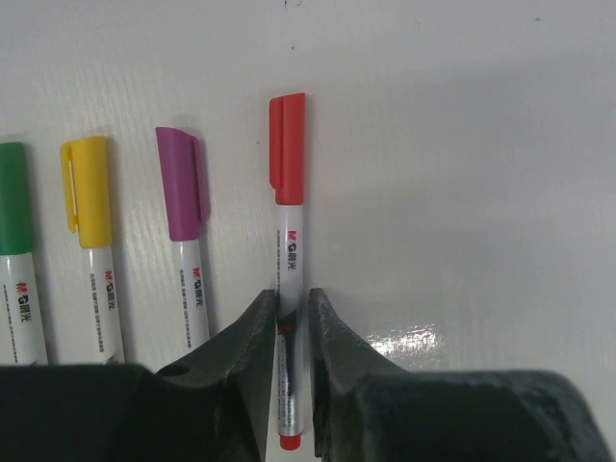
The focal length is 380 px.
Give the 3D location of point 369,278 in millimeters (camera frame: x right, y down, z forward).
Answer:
(23, 18, 151)

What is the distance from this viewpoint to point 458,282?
0.153 metres

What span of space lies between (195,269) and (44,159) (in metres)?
0.072

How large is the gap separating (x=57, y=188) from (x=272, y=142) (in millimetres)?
86

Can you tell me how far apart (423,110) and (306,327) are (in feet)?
0.319

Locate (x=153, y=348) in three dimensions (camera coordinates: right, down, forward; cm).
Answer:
(-6.5, 4.7, 15.2)

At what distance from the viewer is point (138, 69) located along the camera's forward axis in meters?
0.139

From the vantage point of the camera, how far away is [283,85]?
14.2cm

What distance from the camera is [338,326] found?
0.346 ft

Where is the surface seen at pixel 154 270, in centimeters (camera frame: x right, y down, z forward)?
(-6.3, 1.5, 14.8)

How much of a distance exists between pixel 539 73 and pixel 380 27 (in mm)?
65

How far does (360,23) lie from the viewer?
0.140 m

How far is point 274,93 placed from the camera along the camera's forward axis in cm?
14.2

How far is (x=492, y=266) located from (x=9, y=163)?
18.9 cm

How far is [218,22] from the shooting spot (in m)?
0.138

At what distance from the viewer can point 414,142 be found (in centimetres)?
14.6

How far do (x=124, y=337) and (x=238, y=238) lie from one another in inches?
2.44

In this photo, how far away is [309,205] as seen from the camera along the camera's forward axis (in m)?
0.147
